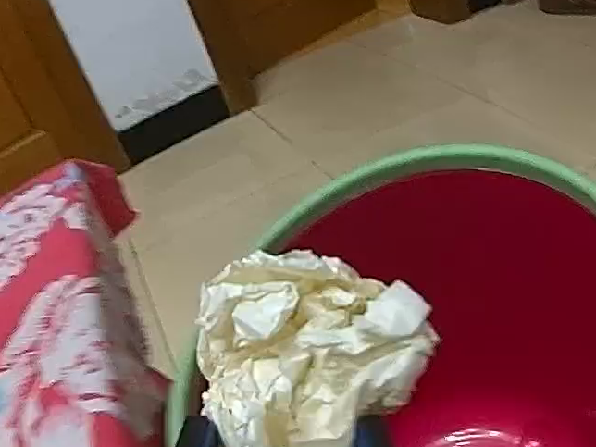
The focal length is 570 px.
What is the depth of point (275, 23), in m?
1.928
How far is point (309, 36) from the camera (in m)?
2.035
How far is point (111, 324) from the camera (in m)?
0.296
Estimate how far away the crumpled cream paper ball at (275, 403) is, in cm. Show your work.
Real span ≈ 4.3 cm
Edge pixels: (203, 403), (403, 403)
Span in pixels = 403 − 203 = 200 px
Distance = focal length × real span ÷ span in pixels = 570 × 4.3 ÷ 200 = 12.3 cm
